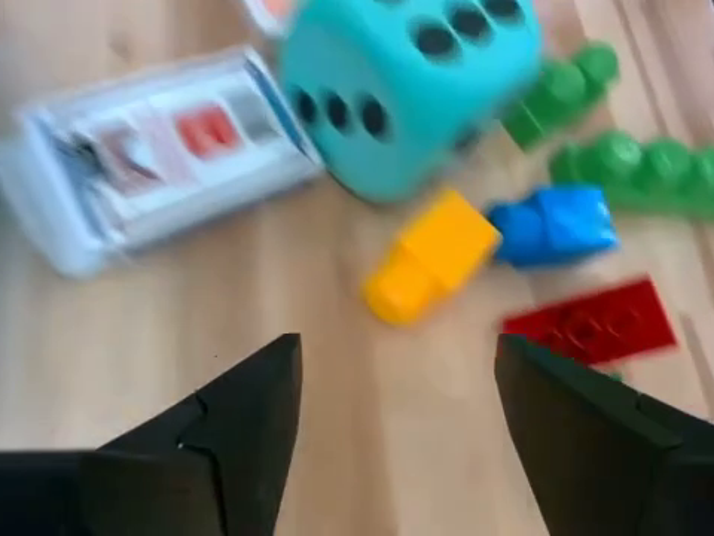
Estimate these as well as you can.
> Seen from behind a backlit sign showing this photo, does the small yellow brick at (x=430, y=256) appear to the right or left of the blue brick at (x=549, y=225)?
right
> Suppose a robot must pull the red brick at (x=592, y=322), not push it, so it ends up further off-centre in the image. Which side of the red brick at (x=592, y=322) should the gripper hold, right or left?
right
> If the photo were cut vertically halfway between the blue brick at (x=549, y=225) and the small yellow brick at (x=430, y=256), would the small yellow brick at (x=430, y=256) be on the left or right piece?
left
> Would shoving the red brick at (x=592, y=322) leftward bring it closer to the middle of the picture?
yes
